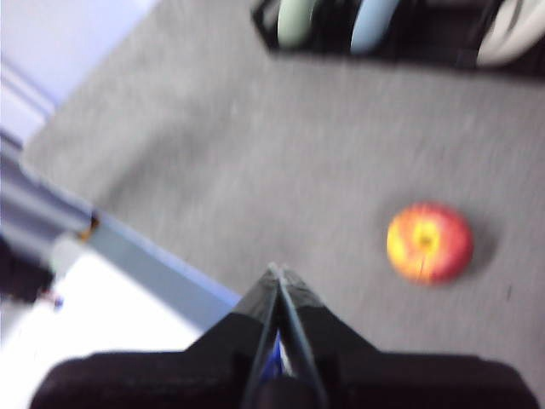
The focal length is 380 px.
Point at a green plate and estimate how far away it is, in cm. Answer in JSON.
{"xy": [295, 22], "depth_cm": 52.0}
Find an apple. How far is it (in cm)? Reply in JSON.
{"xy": [427, 242], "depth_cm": 32.3}
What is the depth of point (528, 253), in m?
0.346
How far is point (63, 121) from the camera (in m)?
0.786
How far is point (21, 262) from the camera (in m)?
0.500
